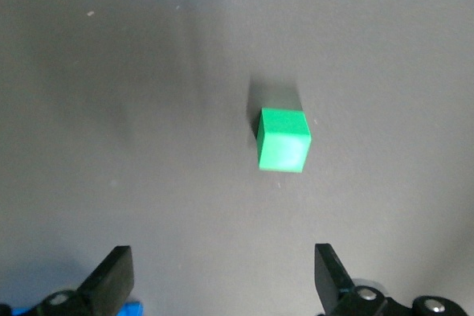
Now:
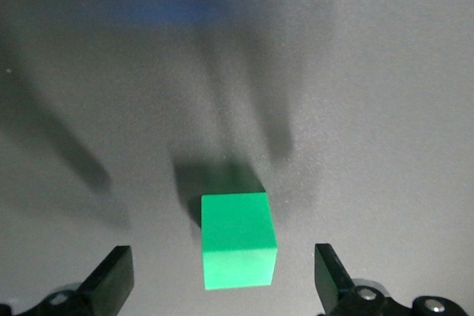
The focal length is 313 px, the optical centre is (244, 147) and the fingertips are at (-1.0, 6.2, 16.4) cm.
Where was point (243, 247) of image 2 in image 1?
[290, 132]
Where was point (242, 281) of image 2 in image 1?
[284, 165]
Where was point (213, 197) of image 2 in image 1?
[269, 109]
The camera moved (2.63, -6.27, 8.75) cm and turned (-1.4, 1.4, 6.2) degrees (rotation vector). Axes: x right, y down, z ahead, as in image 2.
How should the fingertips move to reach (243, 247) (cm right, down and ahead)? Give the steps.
Same point in image 1: (290, 132)
Lens distortion: small
Corrected for the turn = (290, 132) rotated by (1.4, -1.4, -6.2) degrees = (280, 120)
Disparity in y = 120 - 247 = -127 px
Pixels from centre = 120 - 147 = -27 px
Depth = (focal length * move down - pixels from centre * move ahead) / disparity = (313 * (-6.27) - (-27) * 8.75) / (-127) = (-1962.51 - (-236.25)) / (-127) = -1726.26 / (-127) = 13.6 cm
Right of the camera = (x - centre x) * depth / focal length = (243 - 244) * 13.6 / 313 = 0.0 cm
Down from the camera = (y - centre y) * depth / focal length = (247 - 147) * 13.6 / 313 = 4.3 cm
Offset = (right, down, depth) - fingertips = (0.0, 4.3, 13.6) - (-1.0, 6.2, 16.4) = (1.0, -1.9, -2.8) cm
Between the fingers? no
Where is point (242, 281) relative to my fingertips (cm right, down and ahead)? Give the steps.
Same point in image 1: (284, 165)
Lens distortion: small
Corrected for the turn = (284, 165) rotated by (1.4, -1.4, -6.2) degrees = (278, 153)
Disparity in y = 153 - 281 = -128 px
Pixels from centre = 153 - 147 = 6 px
Depth = (focal length * move down - pixels from centre * move ahead) / disparity = (313 * (-6.27) - 6 * 8.75) / (-128) = (-1962.51 - 52.5) / (-128) = -2015.01 / (-128) = 15.7 cm
Right of the camera = (x - centre x) * depth / focal length = (242 - 244) * 15.7 / 313 = -0.1 cm
Down from the camera = (y - centre y) * depth / focal length = (281 - 147) * 15.7 / 313 = 6.7 cm
Offset = (right, down, depth) - fingertips = (-0.1, 6.7, 15.7) - (-1.0, 6.2, 16.4) = (0.9, 0.5, -0.7) cm
Between the fingers? yes
